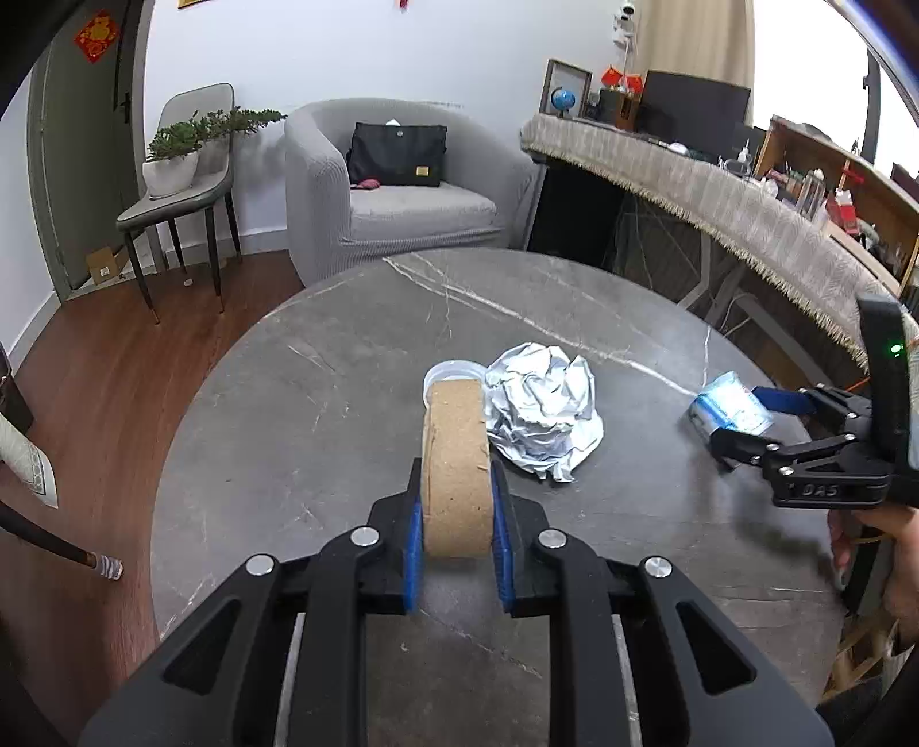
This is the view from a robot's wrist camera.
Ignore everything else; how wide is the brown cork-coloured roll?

1.9 centimeters, roughly.

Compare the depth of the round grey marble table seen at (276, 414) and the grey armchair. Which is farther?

The grey armchair is deeper.

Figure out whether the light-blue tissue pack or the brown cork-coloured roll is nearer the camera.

The brown cork-coloured roll, it seems.

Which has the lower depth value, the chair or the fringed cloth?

Should be the fringed cloth.

